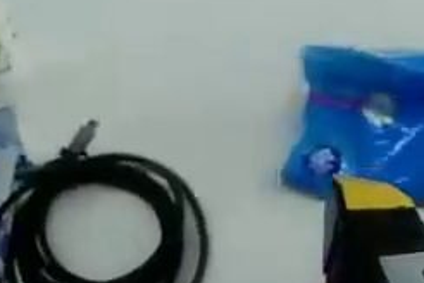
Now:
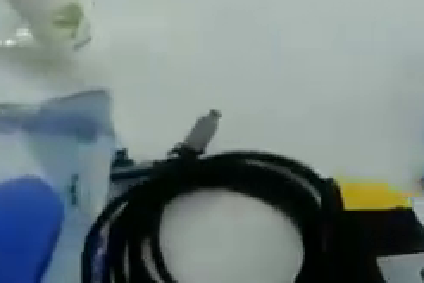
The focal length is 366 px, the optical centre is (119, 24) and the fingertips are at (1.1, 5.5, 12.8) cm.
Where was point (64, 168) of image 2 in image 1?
out of view
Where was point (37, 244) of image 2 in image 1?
out of view
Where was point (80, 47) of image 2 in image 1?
[3, 73]
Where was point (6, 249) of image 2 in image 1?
out of view
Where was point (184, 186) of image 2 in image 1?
[66, 182]
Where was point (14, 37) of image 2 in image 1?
out of view
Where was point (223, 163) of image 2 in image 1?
[98, 163]
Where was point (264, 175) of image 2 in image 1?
[129, 171]
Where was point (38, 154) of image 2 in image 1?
out of view
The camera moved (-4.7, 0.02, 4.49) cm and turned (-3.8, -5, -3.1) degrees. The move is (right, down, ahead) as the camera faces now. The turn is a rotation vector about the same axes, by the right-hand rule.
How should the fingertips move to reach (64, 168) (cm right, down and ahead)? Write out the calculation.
Match in image 1: out of view, so can't triangulate
Estimated depth: about 18.9 cm
Right of the camera: about -3.0 cm
Down from the camera: about 7.9 cm
Offset = (right, down, depth) - fingertips = (-3.0, 7.9, 18.9) - (1.1, 5.5, 12.8) = (-4.1, 2.4, 6.1) cm
Would the fingertips close on that exact spot? no
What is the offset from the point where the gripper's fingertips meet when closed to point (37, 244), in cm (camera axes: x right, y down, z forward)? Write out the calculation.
Match in image 1: out of view, so can't triangulate
Estimated depth: about 15.4 cm
Right of the camera: about -4.1 cm
Down from the camera: about 10.8 cm
Offset = (right, down, depth) - fingertips = (-4.1, 10.8, 15.4) - (1.1, 5.5, 12.8) = (-5.2, 5.3, 2.6) cm
Would the fingertips close on that exact spot? no
